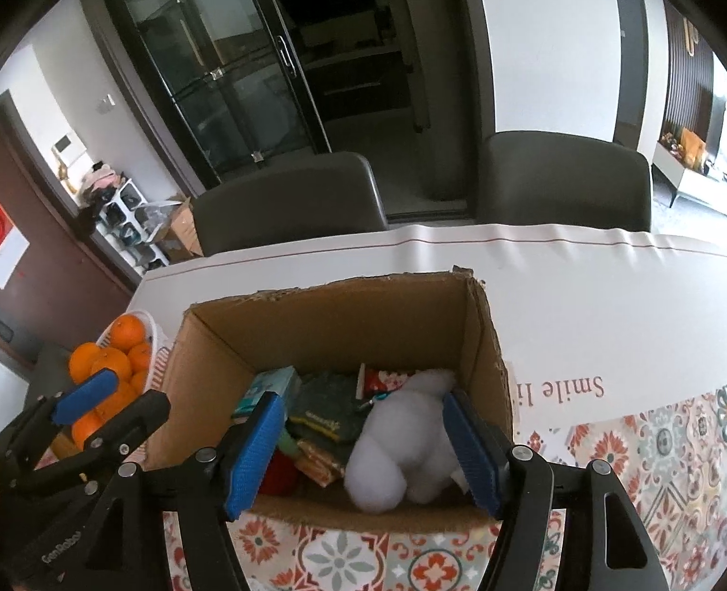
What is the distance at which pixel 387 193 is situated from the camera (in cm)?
174.9

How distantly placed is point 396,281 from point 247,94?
1.342 metres

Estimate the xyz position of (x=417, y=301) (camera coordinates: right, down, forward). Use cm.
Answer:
(3.6, 0.4, 19.5)

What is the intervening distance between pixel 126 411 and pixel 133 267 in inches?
80.23

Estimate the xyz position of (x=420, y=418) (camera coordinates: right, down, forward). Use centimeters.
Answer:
(4.1, 8.6, 19.1)

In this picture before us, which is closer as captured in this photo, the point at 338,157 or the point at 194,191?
the point at 338,157

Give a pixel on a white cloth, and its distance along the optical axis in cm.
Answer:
(596, 315), 27.9 cm

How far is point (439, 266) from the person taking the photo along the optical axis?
380 mm

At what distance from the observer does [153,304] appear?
507 mm

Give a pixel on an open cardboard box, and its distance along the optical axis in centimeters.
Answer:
(348, 318), 21.6 centimeters

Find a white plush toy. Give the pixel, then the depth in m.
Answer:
(405,442), 0.174 m

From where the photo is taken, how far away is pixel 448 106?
110.8 centimetres

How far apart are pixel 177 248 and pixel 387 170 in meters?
1.453

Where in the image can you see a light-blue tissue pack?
(267,384)

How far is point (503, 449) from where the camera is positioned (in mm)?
72

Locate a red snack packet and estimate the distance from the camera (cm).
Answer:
(386, 380), 26.3 cm

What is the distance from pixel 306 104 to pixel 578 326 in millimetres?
1263

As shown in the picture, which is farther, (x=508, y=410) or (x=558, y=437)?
(x=558, y=437)

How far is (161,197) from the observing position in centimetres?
136.6

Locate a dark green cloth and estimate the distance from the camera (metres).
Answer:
[331,410], 0.244 metres

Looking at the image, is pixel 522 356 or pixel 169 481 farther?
pixel 522 356

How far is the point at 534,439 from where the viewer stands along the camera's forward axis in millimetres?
225

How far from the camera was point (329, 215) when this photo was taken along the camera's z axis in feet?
1.500
